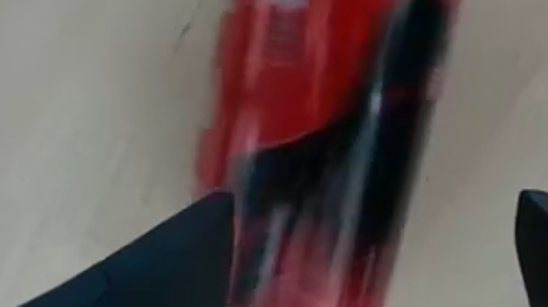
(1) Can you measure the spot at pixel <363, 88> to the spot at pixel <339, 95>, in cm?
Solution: It comes to 0.6 cm.
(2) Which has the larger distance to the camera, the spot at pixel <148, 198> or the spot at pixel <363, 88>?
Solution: That's the spot at pixel <148, 198>.
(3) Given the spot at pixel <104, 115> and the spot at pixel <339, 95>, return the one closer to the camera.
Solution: The nearer one is the spot at pixel <339, 95>.
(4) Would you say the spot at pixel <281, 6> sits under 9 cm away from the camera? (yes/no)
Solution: No.
